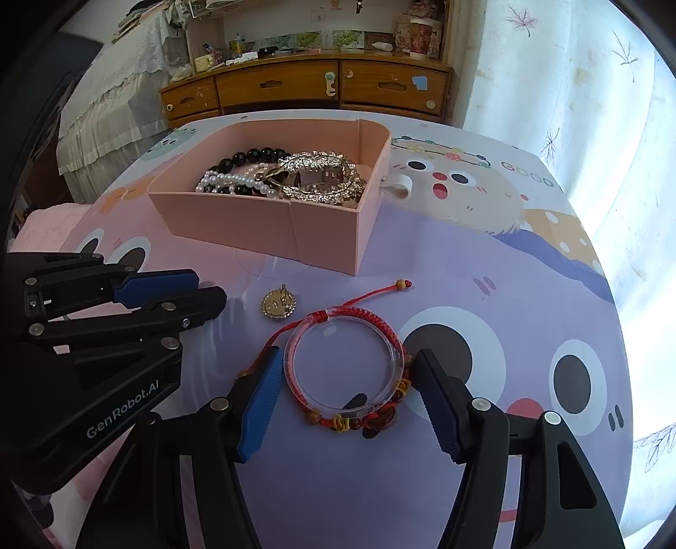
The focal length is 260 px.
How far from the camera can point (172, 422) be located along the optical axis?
0.209 feet

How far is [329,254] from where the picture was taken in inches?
5.75

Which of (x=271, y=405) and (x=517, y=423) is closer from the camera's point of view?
(x=517, y=423)

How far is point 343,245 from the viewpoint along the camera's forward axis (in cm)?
13.7

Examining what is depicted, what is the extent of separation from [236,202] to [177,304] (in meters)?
0.065

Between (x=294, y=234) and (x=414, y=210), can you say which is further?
(x=414, y=210)

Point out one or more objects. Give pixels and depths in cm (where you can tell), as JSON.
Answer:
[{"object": "wooden dresser", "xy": [330, 89], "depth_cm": 66.3}, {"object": "pink box", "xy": [237, 216], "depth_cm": 14.1}, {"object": "bed", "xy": [110, 106]}, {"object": "gold brooch", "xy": [277, 303], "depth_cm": 14.1}, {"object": "white curtain", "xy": [571, 85]}]

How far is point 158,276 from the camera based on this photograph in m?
0.114

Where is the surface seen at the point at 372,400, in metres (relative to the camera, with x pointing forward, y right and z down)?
(0.115, 0.011, 0.052)

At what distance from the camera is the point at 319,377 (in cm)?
12.2

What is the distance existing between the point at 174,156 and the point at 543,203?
0.485 metres

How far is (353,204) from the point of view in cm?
16.1

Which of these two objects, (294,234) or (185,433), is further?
(294,234)

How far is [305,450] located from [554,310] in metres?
0.182

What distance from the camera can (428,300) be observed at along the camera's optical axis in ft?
0.483

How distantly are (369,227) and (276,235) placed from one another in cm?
5.8

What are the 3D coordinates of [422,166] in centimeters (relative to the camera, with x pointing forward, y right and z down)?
(23.4, 7.4, -12.5)

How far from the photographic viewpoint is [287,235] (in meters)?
0.144
